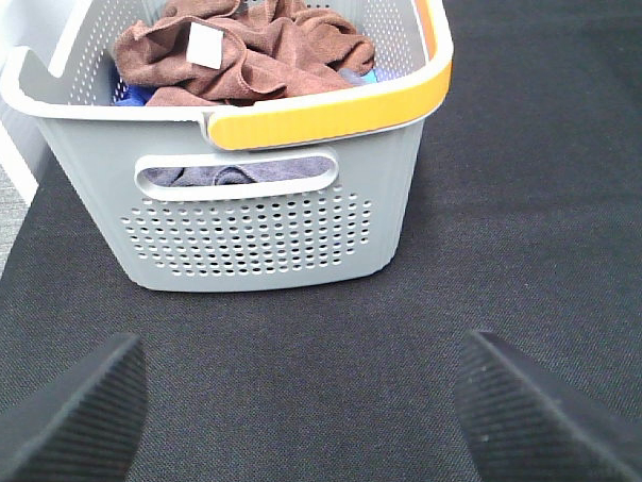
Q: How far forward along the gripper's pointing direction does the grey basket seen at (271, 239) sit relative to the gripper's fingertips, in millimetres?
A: 240 mm ahead.
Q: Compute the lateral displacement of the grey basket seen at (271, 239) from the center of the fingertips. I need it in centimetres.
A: It's 1.6 cm left.
